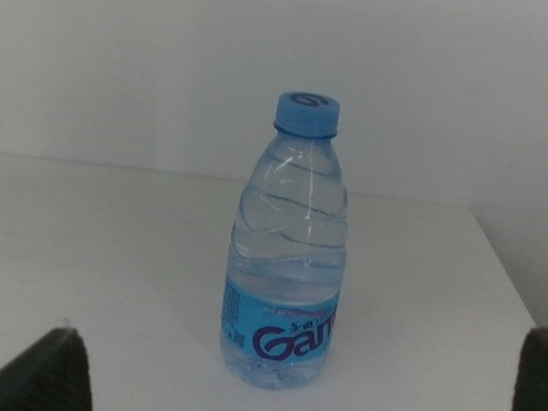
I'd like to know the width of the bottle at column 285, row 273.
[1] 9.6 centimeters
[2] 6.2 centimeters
[2]
